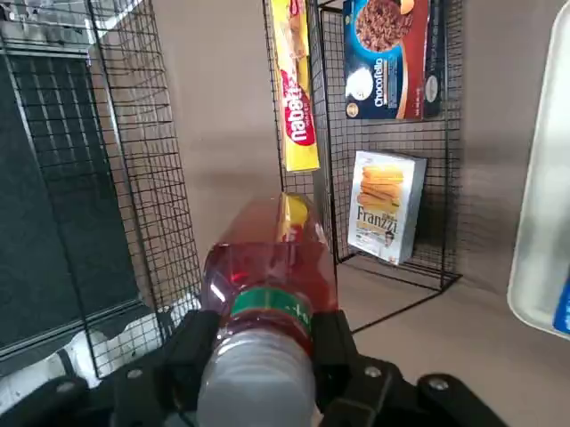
Question: Now find how far the Chocofello box at x=387, y=58 is from the yellow packet at x=294, y=89. Answer in a sentence.
Answer: The direct distance between the yellow packet at x=294, y=89 and the Chocofello box at x=387, y=58 works out to 15.8cm.

Question: Let me know whether the Franzzi box at x=385, y=207 exceeds 20cm in width.
Answer: No

Question: Which one is farther, camera-wise: the Chocofello box at x=387, y=58 or the Franzzi box at x=385, y=207? Answer in a sentence.
Answer: Comparing the Chocofello box at x=387, y=58 with the Franzzi box at x=385, y=207, the object at greater depth is the Franzzi box.

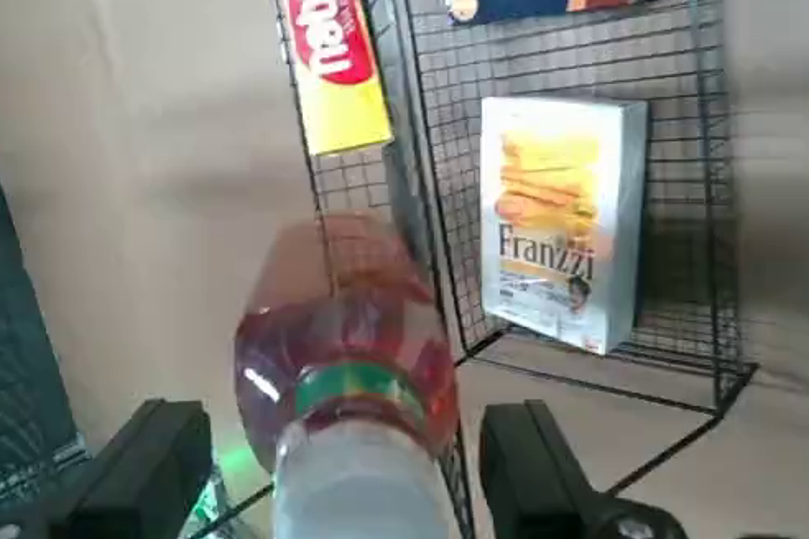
Question: Now find how far the yellow-and-red packet at x=324, y=12 is from the white Franzzi box at x=563, y=217. Answer in a sentence.
Answer: The direct distance between the white Franzzi box at x=563, y=217 and the yellow-and-red packet at x=324, y=12 works out to 20.8cm.

Question: Let me know whether the white Franzzi box at x=563, y=217 exceeds 6.7cm in width.
Answer: Yes

Question: Which one is farther, camera-wise: the yellow-and-red packet at x=324, y=12 or the white Franzzi box at x=563, y=217? Answer in a sentence.
Answer: Comparing the yellow-and-red packet at x=324, y=12 with the white Franzzi box at x=563, y=217, the object at greater depth is the white Franzzi box.

